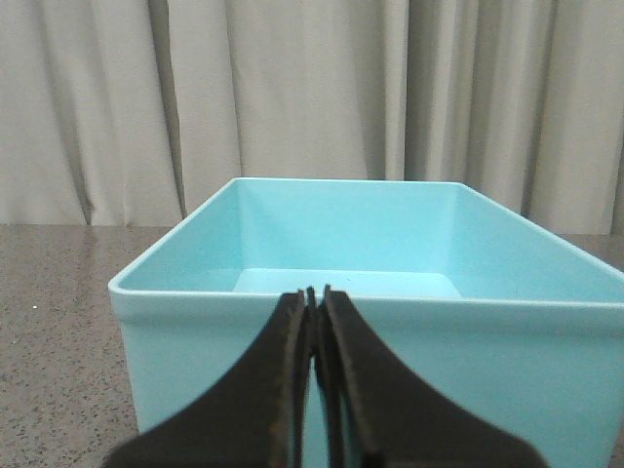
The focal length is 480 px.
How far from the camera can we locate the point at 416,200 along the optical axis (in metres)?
0.493

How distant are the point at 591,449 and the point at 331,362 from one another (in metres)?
0.183

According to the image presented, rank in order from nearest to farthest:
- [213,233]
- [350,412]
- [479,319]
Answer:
[350,412] → [479,319] → [213,233]

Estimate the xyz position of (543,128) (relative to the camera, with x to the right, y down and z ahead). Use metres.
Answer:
(0.335, -0.122, 0.700)

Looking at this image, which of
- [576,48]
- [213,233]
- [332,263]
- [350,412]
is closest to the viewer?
[350,412]

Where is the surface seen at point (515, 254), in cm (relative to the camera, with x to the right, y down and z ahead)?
(14.4, 3.0, 34.1)

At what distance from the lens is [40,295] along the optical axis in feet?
1.481

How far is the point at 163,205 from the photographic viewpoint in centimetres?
69.0

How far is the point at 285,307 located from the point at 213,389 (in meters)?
0.039

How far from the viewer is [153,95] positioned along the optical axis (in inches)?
25.65

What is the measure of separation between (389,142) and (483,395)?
0.507 metres

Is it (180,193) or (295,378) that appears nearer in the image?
(295,378)

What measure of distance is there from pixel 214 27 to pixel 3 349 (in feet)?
1.477

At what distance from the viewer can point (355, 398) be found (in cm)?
7.1

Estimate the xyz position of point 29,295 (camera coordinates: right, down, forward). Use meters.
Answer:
(-0.265, 0.078, 0.451)

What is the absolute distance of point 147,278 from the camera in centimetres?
24.5

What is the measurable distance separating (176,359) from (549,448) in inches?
6.63

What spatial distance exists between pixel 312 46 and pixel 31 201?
0.455 metres

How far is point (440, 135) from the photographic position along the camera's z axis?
2.238ft

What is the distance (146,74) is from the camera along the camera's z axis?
2.109 ft

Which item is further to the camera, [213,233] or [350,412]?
[213,233]

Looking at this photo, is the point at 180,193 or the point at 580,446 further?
the point at 180,193

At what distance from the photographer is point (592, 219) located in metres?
0.701
